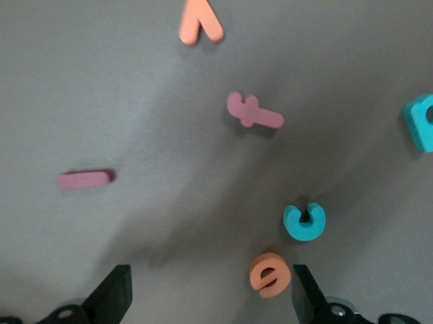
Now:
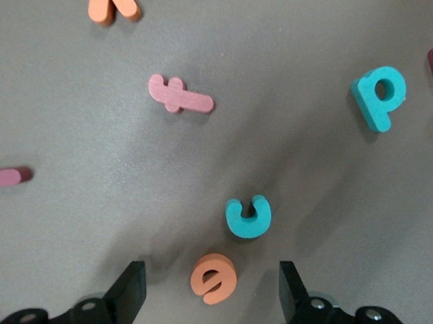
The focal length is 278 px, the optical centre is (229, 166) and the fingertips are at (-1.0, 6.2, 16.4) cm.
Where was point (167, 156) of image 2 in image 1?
[236, 165]
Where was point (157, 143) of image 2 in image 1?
[227, 152]
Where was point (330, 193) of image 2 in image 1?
[376, 204]
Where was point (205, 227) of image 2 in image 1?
[265, 229]
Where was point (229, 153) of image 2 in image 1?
[291, 164]
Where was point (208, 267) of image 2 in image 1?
[266, 265]
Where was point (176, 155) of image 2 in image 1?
[244, 164]
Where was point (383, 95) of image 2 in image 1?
[431, 119]
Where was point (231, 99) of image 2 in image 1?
[297, 116]
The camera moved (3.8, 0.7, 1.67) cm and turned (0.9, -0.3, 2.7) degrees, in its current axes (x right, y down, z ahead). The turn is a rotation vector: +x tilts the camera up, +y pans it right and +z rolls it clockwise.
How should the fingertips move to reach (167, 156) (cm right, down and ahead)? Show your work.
Same point in image 1: (236, 165)
Lens distortion: small
Without the rotation = (236, 165) rotated by (-0.9, 0.3, -2.7) degrees = (238, 169)
Parallax in x = 238 - 167 = 71 px
Pixels from centre = 238 - 229 = 9 px
Depth = (focal length * move right - pixels from centre * move ahead) / parallax = (278 * 3.8 - 9 * 1.67) / 71 = (1056.4 - 15.03) / 71 = 1041.37 / 71 = 14.7 cm
Right of the camera = (x - centre x) * depth / focal length = (167 - 229) * 14.7 / 278 = -3.3 cm
Down from the camera = (y - centre y) * depth / focal length = (156 - 166) * 14.7 / 278 = -0.5 cm
Offset = (right, down, depth) - fingertips = (-3.3, -0.5, 14.7) - (-1.0, 6.2, 16.4) = (-2.3, -6.7, -1.7) cm
Would closing now pinch that exact spot? no
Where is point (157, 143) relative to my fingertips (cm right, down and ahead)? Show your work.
Same point in image 1: (227, 152)
Lens distortion: small
Without the rotation = (227, 152) rotated by (-0.9, 0.3, -2.7) degrees = (228, 156)
Parallax in x = 228 - 157 = 71 px
Pixels from centre = 228 - 229 = -1 px
Depth = (focal length * move right - pixels from centre * move ahead) / parallax = (278 * 3.8 - (-1) * 1.67) / 71 = (1056.4 - (-1.67)) / 71 = 1058.07 / 71 = 14.9 cm
Right of the camera = (x - centre x) * depth / focal length = (157 - 229) * 14.9 / 278 = -3.9 cm
Down from the camera = (y - centre y) * depth / focal length = (143 - 166) * 14.9 / 278 = -1.2 cm
Offset = (right, down, depth) - fingertips = (-3.9, -1.2, 14.9) - (-1.0, 6.2, 16.4) = (-2.9, -7.4, -1.5) cm
Would closing now pinch that exact spot? no
